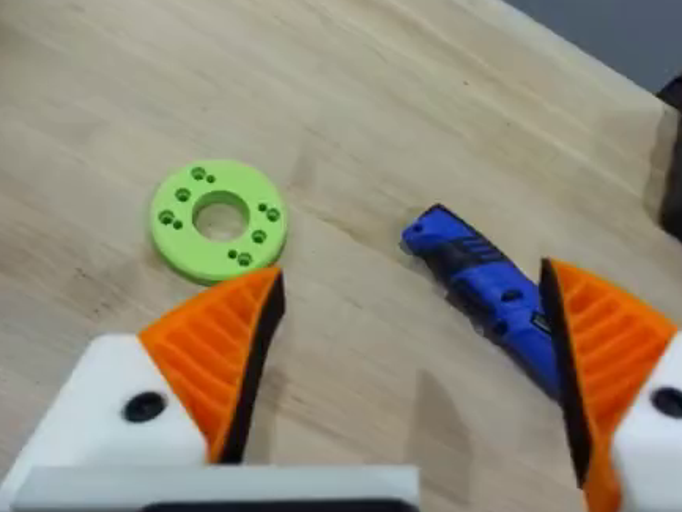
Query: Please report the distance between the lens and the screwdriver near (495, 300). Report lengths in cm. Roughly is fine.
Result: 41 centimeters
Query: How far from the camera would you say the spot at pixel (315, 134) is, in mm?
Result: 458 millimeters
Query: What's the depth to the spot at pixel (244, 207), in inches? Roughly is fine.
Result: 16 inches
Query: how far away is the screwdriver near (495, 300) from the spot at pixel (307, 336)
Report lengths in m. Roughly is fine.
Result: 0.14 meters
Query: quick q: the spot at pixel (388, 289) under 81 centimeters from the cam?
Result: Yes
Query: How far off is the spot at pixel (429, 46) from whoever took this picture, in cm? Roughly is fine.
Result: 52 centimeters
